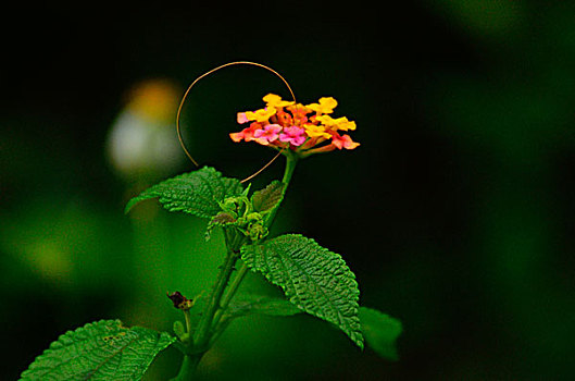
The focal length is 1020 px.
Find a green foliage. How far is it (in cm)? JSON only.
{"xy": [310, 279], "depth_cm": 22.0}
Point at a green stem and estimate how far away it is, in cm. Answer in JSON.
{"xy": [215, 297], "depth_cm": 23.8}
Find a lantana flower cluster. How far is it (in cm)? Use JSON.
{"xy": [296, 126], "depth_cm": 23.9}
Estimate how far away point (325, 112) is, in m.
0.244
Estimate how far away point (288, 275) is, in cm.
22.1
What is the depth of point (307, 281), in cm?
21.9
